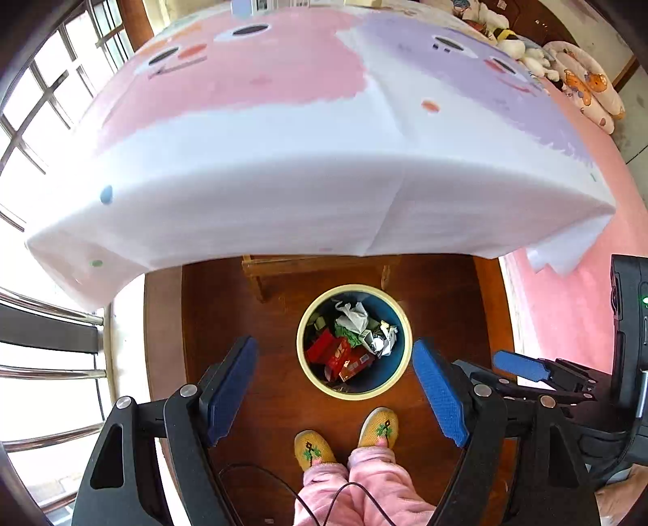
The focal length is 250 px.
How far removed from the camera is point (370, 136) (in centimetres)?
11.6

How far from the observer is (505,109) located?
0.483ft

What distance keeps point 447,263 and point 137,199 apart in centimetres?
85.4

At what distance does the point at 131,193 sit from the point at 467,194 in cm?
20.4

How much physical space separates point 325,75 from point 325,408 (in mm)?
730

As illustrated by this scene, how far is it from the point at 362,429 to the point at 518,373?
59.0cm

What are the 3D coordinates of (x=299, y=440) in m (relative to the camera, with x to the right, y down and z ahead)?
(-0.095, 0.453, 0.580)

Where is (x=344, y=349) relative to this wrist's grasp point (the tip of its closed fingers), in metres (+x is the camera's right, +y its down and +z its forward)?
(0.023, 0.128, 0.412)

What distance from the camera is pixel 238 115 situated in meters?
0.117

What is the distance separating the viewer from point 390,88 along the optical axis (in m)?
0.132

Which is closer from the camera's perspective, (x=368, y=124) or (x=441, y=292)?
(x=368, y=124)

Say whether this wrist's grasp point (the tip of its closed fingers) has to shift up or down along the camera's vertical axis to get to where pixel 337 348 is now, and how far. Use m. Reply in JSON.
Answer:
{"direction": "down", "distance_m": 0.122}

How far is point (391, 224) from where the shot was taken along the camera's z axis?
17.1 centimetres

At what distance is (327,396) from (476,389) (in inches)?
26.03

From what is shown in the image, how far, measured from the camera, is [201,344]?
660mm

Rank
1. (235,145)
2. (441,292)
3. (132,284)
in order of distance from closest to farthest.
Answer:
(235,145) < (132,284) < (441,292)

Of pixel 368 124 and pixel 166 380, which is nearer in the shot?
pixel 368 124

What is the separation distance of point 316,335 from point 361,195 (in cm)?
51.6

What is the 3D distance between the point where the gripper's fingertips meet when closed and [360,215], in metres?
0.080

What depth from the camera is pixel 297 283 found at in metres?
0.739

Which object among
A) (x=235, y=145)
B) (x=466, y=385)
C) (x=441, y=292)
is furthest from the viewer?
(x=441, y=292)

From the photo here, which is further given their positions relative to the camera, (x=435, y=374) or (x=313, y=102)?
(x=313, y=102)

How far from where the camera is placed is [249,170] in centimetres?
11.0

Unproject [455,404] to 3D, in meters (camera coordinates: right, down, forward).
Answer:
(0.042, 0.043, 0.070)

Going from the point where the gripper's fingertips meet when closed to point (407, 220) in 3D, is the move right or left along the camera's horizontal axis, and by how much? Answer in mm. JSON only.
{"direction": "right", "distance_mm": 52}

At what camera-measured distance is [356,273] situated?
0.761 m

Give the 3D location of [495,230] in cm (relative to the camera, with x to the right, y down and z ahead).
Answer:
(14.5, -4.2, 18.6)
